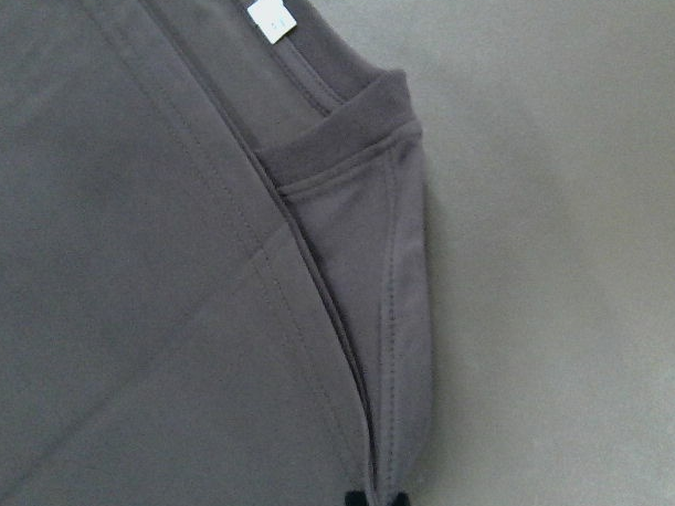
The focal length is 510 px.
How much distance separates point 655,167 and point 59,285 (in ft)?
0.84

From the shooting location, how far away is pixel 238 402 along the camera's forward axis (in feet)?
0.69

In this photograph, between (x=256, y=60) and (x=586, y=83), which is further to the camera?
(x=256, y=60)

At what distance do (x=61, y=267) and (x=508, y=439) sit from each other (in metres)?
0.21

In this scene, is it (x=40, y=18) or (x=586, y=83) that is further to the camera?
(x=40, y=18)

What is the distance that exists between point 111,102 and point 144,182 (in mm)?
41

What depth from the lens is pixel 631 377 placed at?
189 mm

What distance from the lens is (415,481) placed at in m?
0.20

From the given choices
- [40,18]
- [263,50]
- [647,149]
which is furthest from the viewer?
[40,18]

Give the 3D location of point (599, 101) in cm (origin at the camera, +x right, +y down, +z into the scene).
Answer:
(9.5, -5.5, 18.6)

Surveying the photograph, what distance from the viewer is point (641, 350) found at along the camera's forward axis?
0.618ft

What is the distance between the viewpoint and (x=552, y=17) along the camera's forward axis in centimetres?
18.7

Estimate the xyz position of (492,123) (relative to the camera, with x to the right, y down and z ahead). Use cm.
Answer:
(5.8, -4.9, 19.1)

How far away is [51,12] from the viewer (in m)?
0.23

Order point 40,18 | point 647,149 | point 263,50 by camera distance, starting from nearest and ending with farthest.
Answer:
point 647,149
point 263,50
point 40,18

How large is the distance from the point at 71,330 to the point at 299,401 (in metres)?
0.12

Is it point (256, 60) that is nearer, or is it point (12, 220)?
point (256, 60)

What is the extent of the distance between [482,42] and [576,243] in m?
0.08

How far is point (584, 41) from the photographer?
0.609 feet

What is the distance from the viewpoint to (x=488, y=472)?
7.78 inches

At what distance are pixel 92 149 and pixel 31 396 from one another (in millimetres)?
119

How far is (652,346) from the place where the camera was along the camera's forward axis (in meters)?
0.19

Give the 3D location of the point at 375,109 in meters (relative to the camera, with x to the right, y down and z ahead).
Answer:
(0.014, -0.054, 0.193)
